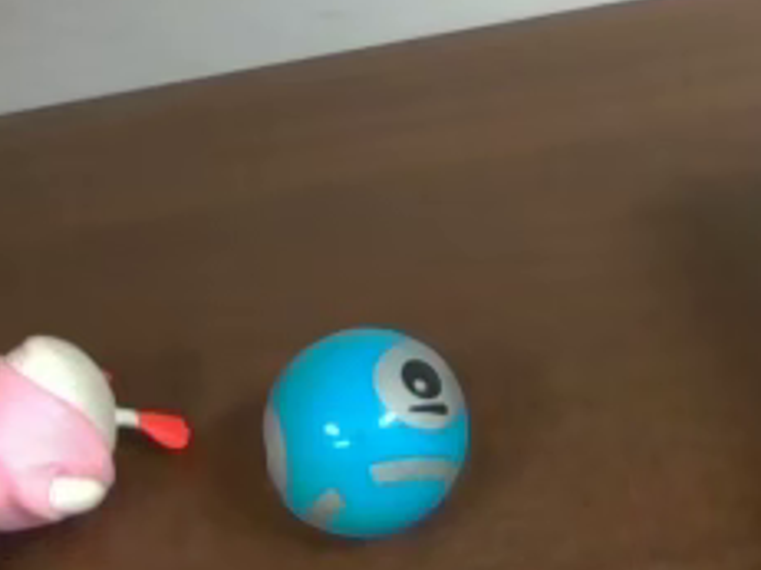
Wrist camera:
Question: The pink toy lands on which side, right or left, if the image is flipped top-to-bottom?
Answer: left

Question: Nudging the pink toy so it sits nearer the image's vertical centre line means moving it which way, left or right?
Answer: right

